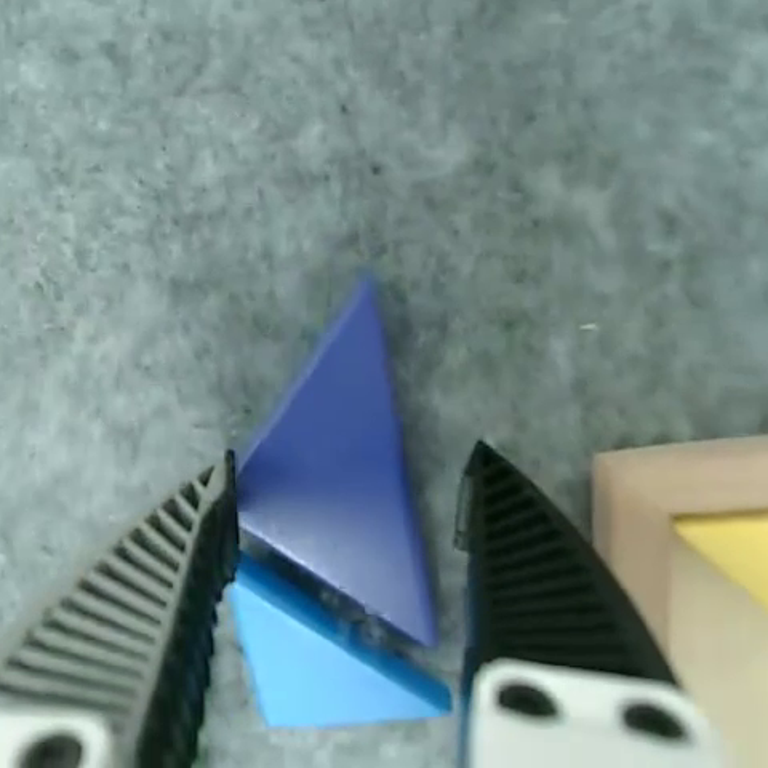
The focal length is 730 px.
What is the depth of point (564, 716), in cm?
7.0
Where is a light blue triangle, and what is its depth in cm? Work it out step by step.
Location: (314, 663)
Edges: (283, 727), (344, 634)
Apparent size = √((344 - 283)² + (727 - 634)²) = 111 px
Actual size ≈ 2.1 cm
Distance from the camera = focal length × actual size / apparent size = 730 × 2.1 / 111 = 13.8 cm
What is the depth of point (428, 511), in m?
0.132
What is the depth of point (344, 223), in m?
0.123
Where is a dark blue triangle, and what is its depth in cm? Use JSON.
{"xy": [338, 482], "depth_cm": 11.8}
